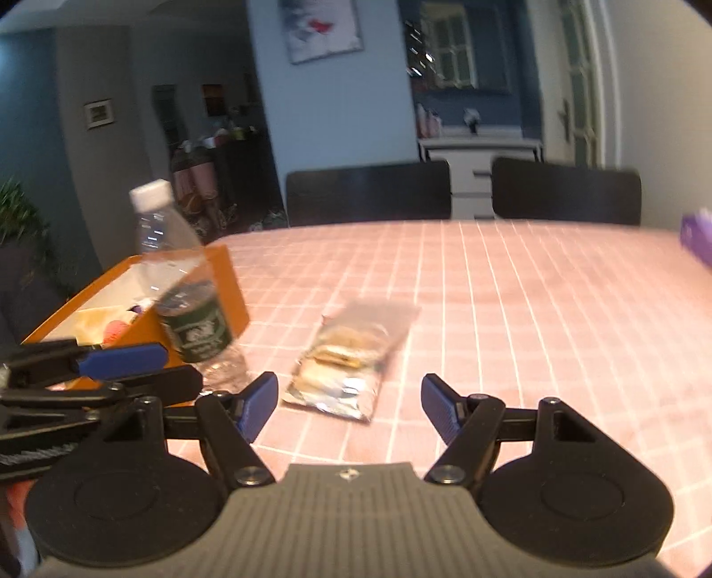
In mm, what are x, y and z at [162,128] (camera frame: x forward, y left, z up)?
(2248, 1633, 1471)

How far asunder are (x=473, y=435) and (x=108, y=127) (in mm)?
2754

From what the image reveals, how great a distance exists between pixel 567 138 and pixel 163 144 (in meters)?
3.000

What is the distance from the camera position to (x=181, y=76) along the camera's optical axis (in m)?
2.301

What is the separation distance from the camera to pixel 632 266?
416 millimetres

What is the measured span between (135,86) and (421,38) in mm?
2203

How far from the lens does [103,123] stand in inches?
64.79

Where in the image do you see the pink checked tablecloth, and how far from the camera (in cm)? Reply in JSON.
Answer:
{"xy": [512, 311], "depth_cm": 37.9}

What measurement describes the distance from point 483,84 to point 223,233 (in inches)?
97.15

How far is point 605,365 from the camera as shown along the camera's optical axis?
0.270 metres

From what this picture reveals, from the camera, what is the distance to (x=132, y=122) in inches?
75.39

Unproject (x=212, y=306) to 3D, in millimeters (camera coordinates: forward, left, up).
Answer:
(273, 122, -6)

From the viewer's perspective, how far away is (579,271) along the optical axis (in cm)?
43.1

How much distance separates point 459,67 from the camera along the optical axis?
184.6 cm

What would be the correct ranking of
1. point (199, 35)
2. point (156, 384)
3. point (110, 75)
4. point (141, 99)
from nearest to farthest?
point (156, 384)
point (110, 75)
point (141, 99)
point (199, 35)

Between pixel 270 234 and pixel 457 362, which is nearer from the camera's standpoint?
pixel 457 362

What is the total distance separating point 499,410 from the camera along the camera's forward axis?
3.11 inches

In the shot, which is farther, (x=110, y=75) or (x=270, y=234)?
(x=110, y=75)
